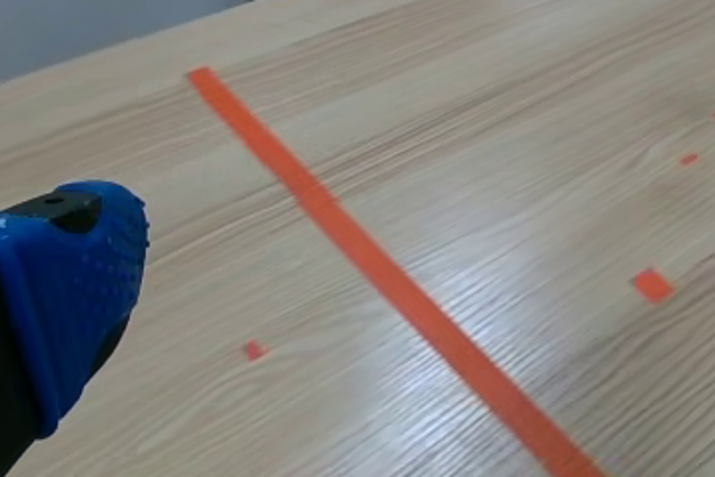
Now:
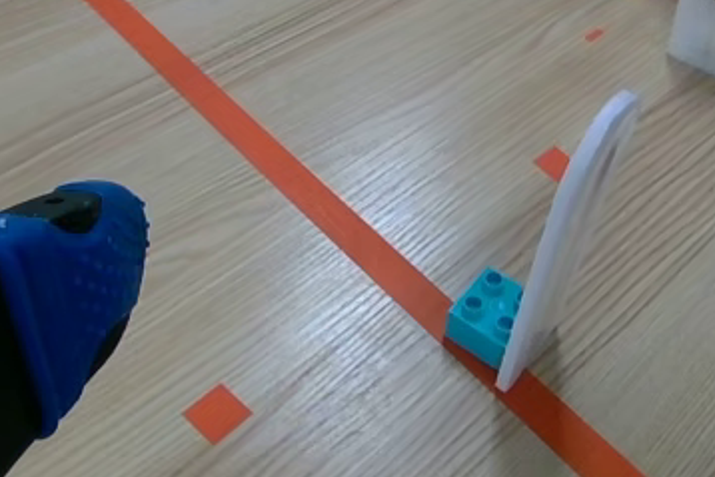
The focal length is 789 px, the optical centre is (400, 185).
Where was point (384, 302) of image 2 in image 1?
[481, 412]
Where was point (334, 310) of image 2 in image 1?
[434, 416]
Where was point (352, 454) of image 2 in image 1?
out of view
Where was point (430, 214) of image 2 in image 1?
[527, 328]
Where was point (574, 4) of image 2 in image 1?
[670, 128]
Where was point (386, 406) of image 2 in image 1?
out of view
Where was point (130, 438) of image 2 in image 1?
out of view
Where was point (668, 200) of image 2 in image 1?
out of view
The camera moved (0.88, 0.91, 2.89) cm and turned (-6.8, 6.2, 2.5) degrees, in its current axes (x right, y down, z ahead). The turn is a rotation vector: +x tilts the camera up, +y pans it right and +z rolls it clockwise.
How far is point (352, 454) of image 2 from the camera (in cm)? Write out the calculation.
In image 1: out of view, so can't triangulate
Depth by eye: about 31.0 cm
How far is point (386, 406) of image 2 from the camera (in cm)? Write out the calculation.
In image 1: out of view, so can't triangulate
Depth by eye: about 32.4 cm
